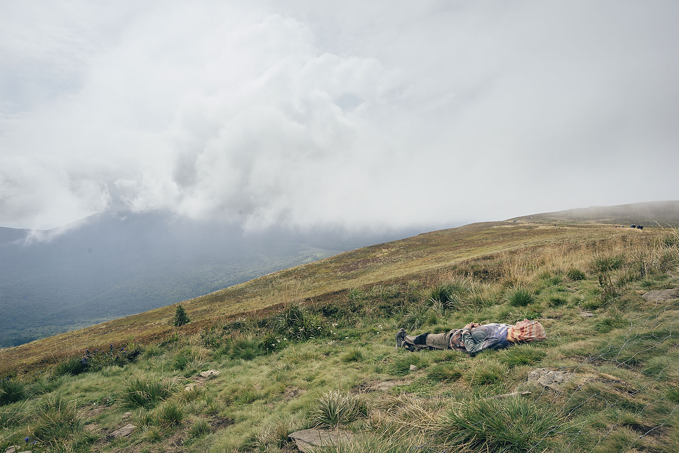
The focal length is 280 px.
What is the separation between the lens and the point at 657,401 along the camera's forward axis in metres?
2.95

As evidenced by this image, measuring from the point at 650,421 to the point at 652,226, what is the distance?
269 feet

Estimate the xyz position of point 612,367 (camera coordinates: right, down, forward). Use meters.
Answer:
(3.68, 1.91, 3.80)

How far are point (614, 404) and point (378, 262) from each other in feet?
154

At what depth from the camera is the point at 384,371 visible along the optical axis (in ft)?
19.1

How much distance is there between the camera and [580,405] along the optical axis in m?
3.20

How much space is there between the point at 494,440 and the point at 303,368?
4924 mm

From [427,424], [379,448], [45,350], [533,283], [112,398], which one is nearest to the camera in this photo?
[379,448]

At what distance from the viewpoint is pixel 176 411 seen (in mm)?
5020

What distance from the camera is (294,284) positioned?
44.1 m

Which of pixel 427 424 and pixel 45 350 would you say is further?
pixel 45 350

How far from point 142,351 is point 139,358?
0.42m

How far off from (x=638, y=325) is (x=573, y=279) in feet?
15.9

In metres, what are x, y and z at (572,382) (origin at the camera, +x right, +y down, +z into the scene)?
(2.93, 1.96, 3.53)

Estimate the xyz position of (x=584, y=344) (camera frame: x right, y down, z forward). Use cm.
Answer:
(416, 200, 478)

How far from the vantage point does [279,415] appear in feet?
15.3

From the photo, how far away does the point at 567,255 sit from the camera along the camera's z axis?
12.3 m

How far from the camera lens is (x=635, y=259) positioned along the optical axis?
8.72 m

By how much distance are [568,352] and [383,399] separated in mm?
3118

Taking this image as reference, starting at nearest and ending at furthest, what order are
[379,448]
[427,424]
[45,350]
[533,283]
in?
[379,448], [427,424], [533,283], [45,350]

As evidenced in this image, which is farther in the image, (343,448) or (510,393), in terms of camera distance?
(510,393)

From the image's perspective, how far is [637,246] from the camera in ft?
36.4

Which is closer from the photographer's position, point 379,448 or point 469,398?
point 379,448
